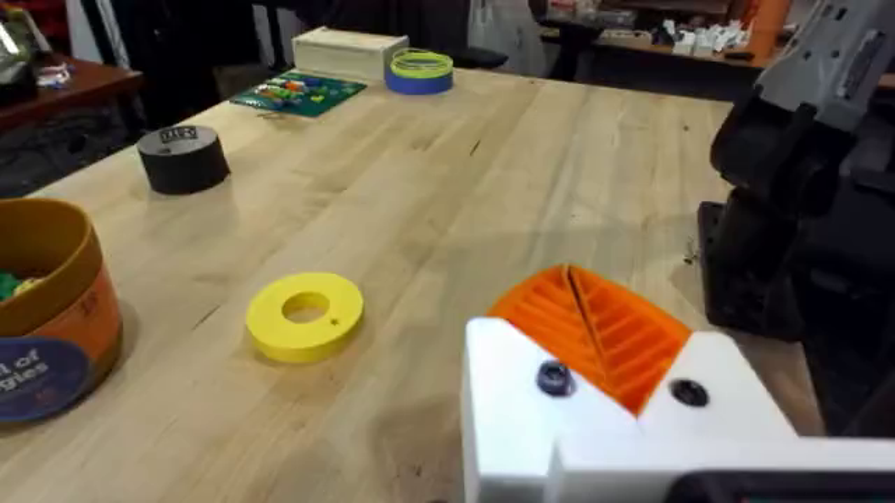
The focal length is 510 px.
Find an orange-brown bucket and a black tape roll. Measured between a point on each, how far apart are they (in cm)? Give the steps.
Orange-brown bucket: at (60, 319), depth ≈ 30.7 cm
Black tape roll: at (182, 151), depth ≈ 56.2 cm
Offset in the image plane ≈ 16.4 cm
Depth offset = 56.2 - 30.7 = 25.5 cm
Straight-line distance = √(offset in the image plane² + depth offset²) = √(16.4² + 25.5²) = 30.3 cm
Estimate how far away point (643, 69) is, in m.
1.805
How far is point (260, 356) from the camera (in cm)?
38.0
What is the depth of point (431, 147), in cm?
68.7
